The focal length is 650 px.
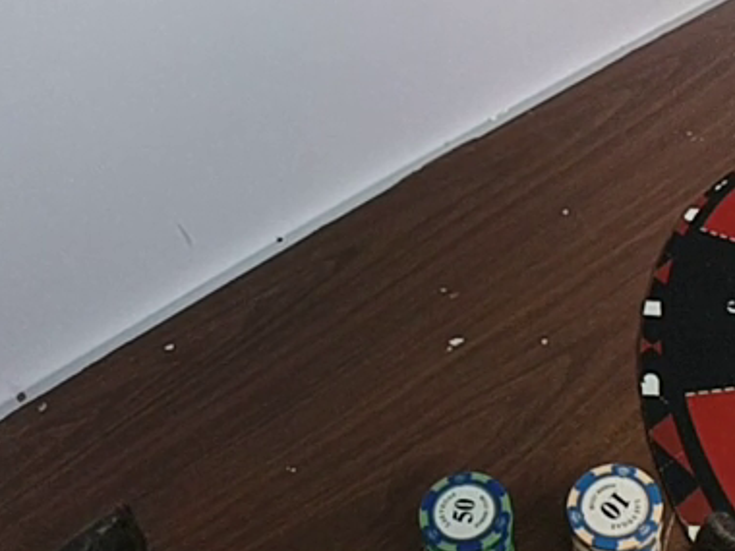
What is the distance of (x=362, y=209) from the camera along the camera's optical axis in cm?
53.4

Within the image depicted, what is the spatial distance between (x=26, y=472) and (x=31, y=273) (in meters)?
0.151

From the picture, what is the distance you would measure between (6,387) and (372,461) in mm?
337

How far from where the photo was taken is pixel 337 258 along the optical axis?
0.495m

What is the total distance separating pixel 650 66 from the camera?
58.2 cm

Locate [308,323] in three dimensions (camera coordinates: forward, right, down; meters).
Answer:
(0.452, -0.041, 0.034)

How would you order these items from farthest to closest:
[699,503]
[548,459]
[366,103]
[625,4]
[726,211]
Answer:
[625,4] → [366,103] → [726,211] → [548,459] → [699,503]

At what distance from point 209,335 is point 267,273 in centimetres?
6.9

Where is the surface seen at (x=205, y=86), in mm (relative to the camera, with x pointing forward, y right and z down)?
(462, -122, -140)

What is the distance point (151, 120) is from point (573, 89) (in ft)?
1.272

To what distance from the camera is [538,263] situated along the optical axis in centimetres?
43.3

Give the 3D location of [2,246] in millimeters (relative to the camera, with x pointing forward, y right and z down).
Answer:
(441, -276, -17)

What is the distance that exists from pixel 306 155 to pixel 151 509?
0.997 ft

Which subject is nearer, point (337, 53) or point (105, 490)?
point (105, 490)

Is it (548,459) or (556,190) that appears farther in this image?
(556,190)

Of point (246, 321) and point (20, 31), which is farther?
point (246, 321)

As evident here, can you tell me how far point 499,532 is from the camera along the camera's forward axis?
25.8 centimetres

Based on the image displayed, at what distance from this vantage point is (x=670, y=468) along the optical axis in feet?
0.971

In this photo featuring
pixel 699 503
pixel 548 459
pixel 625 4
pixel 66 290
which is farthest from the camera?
pixel 625 4

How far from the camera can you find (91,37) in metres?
0.404

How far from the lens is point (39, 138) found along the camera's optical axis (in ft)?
1.375

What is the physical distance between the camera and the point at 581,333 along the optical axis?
0.380 metres

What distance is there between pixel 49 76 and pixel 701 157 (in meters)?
0.493
